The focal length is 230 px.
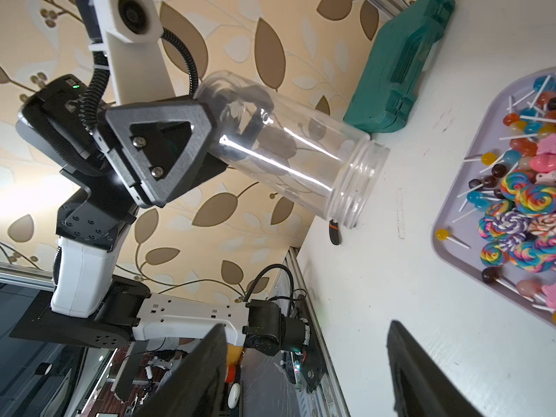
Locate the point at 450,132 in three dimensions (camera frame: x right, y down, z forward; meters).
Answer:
(0.252, -0.103, 0.314)

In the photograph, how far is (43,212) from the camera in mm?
699

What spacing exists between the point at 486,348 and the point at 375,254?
19.4cm

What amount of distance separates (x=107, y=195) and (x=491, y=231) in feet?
1.396

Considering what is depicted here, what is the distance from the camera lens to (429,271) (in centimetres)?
28.9

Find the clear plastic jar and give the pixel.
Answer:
(294, 152)

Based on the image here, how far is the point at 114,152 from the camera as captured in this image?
0.194 metres

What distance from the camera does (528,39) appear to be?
0.246 m

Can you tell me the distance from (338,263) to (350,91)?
464 millimetres

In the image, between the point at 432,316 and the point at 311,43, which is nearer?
the point at 432,316

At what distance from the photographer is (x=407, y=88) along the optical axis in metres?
0.403

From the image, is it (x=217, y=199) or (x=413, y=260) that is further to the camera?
(x=217, y=199)

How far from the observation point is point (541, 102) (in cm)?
21.3

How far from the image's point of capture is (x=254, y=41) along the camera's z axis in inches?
23.60

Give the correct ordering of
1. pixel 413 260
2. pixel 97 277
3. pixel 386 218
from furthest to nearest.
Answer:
pixel 386 218, pixel 97 277, pixel 413 260

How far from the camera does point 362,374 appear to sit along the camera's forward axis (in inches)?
13.76

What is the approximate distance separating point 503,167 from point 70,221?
49.2 centimetres

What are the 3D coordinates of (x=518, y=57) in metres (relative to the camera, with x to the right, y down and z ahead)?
(0.293, -0.171, 0.251)
